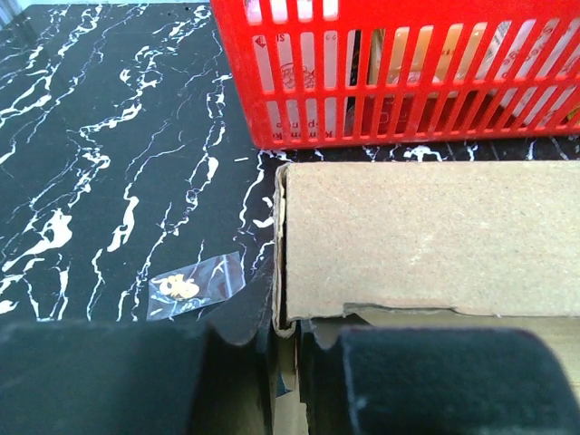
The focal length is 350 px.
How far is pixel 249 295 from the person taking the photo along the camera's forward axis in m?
0.098

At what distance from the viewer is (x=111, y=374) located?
31 millimetres

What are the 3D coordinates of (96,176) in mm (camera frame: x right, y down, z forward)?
(-168, -38, 303)

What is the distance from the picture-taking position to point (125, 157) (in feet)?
1.036

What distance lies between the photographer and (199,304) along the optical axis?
0.738 feet

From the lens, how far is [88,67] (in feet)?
1.354

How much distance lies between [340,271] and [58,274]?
9.36 inches

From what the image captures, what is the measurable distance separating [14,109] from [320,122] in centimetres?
32.9

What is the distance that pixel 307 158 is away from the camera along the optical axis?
307 millimetres

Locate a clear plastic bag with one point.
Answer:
(195, 285)

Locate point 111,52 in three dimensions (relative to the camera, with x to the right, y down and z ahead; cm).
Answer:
(-22.2, -20.9, 43.2)

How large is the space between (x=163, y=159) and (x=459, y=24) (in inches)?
9.67

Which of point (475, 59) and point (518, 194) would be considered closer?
point (518, 194)

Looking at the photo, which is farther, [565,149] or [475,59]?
[565,149]

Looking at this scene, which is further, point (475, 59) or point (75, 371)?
point (475, 59)

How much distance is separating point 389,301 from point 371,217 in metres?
0.023

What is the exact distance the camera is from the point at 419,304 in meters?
0.081

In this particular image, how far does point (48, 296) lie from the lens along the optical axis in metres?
0.235
